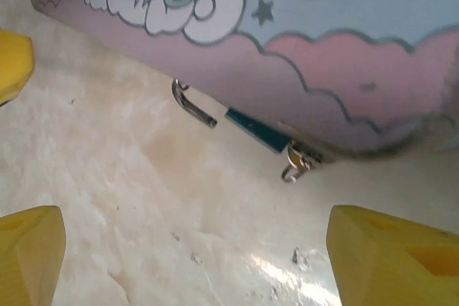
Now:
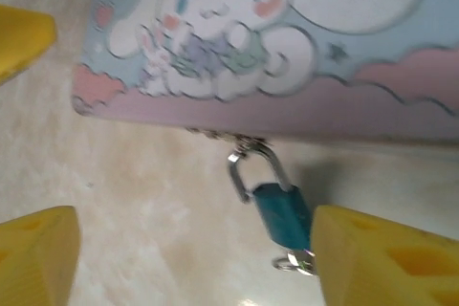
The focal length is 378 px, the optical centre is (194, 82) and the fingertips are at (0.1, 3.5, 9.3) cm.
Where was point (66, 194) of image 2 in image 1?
[49, 116]
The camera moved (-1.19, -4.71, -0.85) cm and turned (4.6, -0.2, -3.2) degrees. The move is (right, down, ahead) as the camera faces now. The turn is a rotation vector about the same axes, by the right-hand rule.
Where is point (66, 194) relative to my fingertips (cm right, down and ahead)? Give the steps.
In image 1: (49, 116)
Lens distortion: small
Without the rotation = (49, 116) rotated by (-4.6, 0.2, 3.2) degrees = (47, 139)
Parallax in y = 139 - 194 = -55 px
Pixels from centre = 139 - 82 = 57 px
Depth = (focal length * move down - pixels from centre * move ahead) / parallax = (378 * (-4.71) - 57 * (-0.85)) / (-55) = (-1780.38 - (-48.45)) / (-55) = -1731.93 / (-55) = 31.5 cm
Right of the camera = (x - centre x) * depth / focal length = (66 - 194) * 31.5 / 378 = -10.7 cm
Down from the camera = (y - centre y) * depth / focal length = (194 - 82) * 31.5 / 378 = 9.3 cm
From the fingertips = (right, down, depth) - fingertips = (-10.7, 9.3, 31.5) - (0.1, 3.5, 9.3) = (-10.8, 5.8, 22.2) cm
Between the fingers? no
